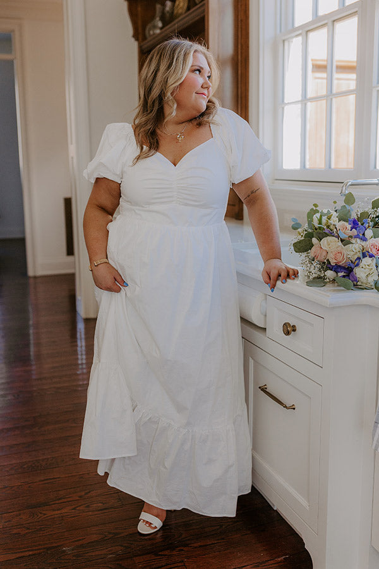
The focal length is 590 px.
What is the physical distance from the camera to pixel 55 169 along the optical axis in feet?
21.7

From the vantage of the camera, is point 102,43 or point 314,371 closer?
point 314,371

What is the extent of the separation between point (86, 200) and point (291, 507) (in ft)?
11.2

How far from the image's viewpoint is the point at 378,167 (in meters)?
2.36

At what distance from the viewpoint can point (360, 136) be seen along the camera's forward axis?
7.78ft

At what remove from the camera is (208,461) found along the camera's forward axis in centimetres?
188

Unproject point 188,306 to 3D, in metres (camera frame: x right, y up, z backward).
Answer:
(0.00, -0.07, -1.80)

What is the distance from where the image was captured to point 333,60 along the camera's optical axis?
2607 millimetres

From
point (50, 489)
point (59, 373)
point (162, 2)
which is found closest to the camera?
point (50, 489)

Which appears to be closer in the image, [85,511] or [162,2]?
[85,511]

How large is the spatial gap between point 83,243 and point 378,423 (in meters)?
3.69

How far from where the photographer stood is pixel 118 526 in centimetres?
203

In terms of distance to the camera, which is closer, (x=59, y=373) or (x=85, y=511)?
(x=85, y=511)

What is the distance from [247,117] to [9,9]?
13.8 ft

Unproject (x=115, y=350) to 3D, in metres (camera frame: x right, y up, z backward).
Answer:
(-0.24, -0.21, -1.90)

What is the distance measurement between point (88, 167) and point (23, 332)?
9.27 ft

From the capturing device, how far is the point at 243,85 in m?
3.12

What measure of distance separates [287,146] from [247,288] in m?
1.29

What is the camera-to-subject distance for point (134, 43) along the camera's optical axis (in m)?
4.68

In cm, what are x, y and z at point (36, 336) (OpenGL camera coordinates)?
(-112, -38, -434)

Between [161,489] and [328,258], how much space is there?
941 mm

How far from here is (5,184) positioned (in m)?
9.97

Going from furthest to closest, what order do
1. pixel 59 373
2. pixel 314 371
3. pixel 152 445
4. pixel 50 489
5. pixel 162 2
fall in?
1. pixel 162 2
2. pixel 59 373
3. pixel 50 489
4. pixel 152 445
5. pixel 314 371
